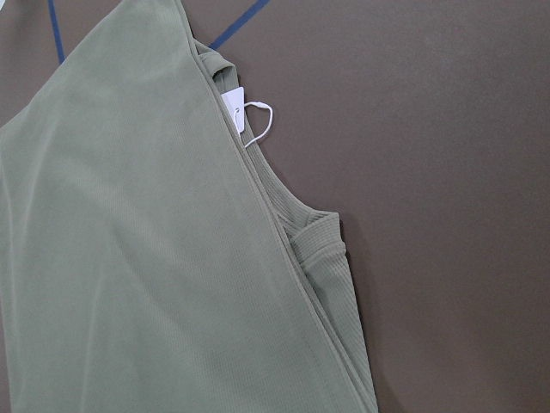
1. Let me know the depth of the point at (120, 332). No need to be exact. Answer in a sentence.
Relative to the camera, the point at (120, 332) sits at a depth of 0.32 metres.
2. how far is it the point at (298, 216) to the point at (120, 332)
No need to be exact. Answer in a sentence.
The distance separating the point at (298, 216) and the point at (120, 332) is roughly 0.18 metres.
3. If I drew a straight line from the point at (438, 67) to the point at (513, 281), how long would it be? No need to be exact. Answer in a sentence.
From the point at (438, 67) to the point at (513, 281) it is 0.13 metres.
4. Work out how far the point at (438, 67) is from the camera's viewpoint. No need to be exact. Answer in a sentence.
In this image, the depth of the point at (438, 67) is roughly 0.24 metres.
